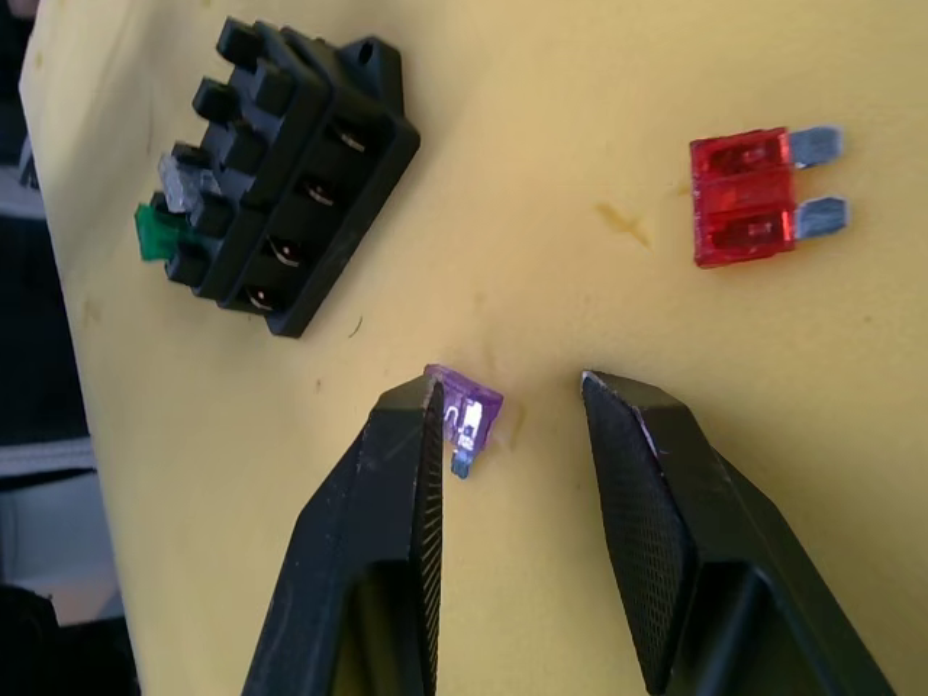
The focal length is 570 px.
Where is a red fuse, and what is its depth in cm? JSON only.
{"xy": [743, 173], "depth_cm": 7.8}
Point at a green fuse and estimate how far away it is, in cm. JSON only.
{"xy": [160, 231], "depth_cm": 13.8}
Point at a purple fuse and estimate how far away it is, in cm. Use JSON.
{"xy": [471, 405], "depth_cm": 10.6}
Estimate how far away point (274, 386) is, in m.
0.154
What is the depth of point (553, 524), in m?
0.095
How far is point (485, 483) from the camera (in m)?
0.106
